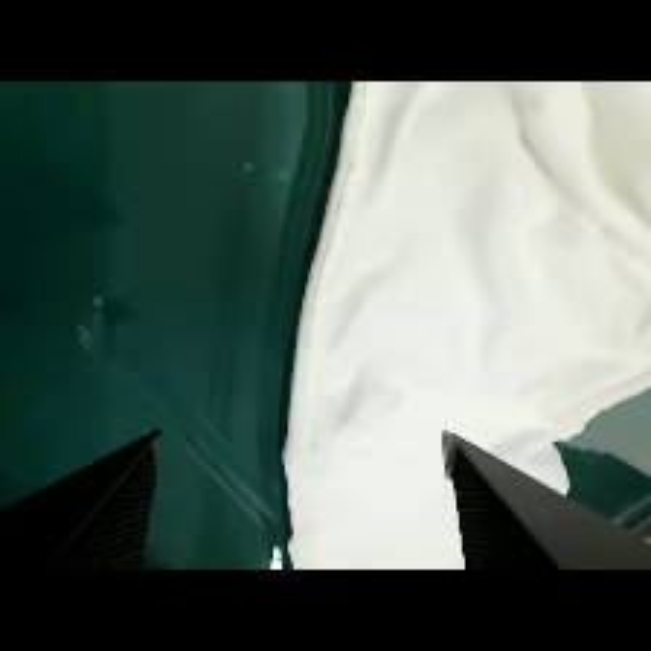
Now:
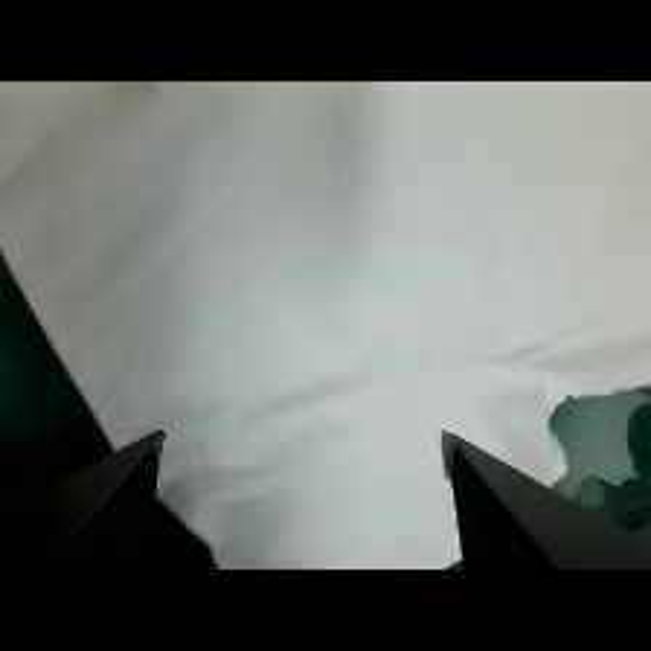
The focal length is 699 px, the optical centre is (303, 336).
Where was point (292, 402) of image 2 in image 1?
[317, 474]
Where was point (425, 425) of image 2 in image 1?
[410, 496]
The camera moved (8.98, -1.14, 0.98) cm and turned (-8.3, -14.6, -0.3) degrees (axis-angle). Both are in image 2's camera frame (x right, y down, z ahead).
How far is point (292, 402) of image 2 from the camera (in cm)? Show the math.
Match in image 1: (317, 474)
Lens distortion: small
With the camera's turn undone = (317, 474) rotated by (8.3, 14.6, 0.3) degrees = (498, 374)
Disparity in x = 498 − 292 = 206 px
Pixels from centre = 498 − 303 = 195 px
Depth = (focal length × move right − pixels from centre × move ahead) / disparity = (699 × 8.98 − 195 × 0.98) / 206 = (6277.02 − 191.1) / 206 = 6085.92 / 206 = 29.5 cm
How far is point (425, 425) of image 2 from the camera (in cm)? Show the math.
Match in image 1: (410, 496)
Lens distortion: small
With the camera's turn undone = (410, 496) rotated by (8.3, 14.6, 0.3) degrees = (599, 401)
Disparity in x = 599 − 425 = 174 px
Pixels from centre = 599 − 303 = 296 px
Depth = (focal length × move right − pixels from centre × move ahead) / disparity = (699 × 8.98 − 296 × 0.98) / 174 = (6277.02 − 290.08) / 174 = 5986.94 / 174 = 34.4 cm
